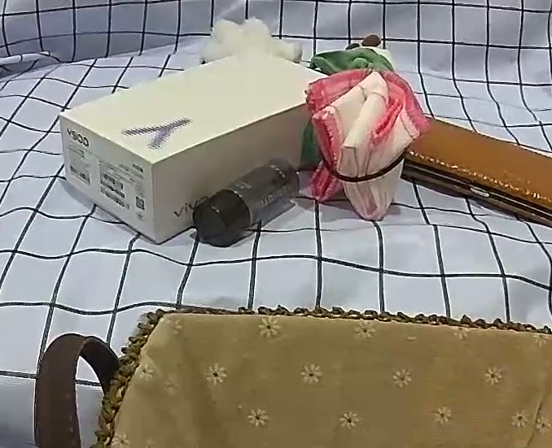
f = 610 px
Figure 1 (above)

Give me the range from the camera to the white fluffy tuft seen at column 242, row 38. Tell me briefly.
Roughly 532 mm from the viewpoint.
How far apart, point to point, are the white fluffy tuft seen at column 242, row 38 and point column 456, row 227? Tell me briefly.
roughly 277 mm
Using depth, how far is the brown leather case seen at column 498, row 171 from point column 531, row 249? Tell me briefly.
It comes to 81 mm.
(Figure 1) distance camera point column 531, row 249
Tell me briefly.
I'd estimate 349 mm.
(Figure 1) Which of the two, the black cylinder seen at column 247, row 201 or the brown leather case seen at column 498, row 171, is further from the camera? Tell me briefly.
That would be the brown leather case.
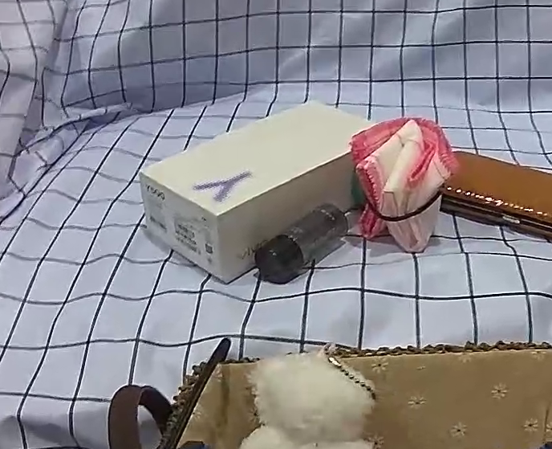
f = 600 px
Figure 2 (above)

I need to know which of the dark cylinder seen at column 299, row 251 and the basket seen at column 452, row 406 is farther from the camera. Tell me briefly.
The dark cylinder sits farther back.
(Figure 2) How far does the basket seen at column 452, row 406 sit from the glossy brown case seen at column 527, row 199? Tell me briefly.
190 mm or so.
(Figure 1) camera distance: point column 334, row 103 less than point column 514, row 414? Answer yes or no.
No.
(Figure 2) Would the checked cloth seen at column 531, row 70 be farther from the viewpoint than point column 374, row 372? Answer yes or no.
Yes.
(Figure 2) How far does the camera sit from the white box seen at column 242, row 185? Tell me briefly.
It's roughly 390 mm from the lens.
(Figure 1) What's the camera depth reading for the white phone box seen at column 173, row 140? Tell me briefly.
Around 338 mm.
